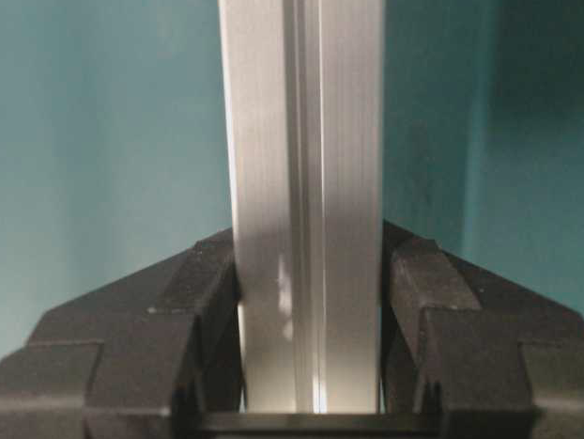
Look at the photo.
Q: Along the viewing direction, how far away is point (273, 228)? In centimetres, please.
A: 11.8
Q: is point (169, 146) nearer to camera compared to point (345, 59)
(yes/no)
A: no
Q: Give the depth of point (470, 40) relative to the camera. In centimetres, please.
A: 20.1
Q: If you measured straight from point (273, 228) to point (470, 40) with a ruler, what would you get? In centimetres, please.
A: 12.0
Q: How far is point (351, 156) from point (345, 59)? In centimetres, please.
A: 1.8
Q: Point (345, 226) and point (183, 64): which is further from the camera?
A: point (183, 64)
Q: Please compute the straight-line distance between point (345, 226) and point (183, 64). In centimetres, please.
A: 11.5
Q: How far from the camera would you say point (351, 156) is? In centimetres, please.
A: 11.6
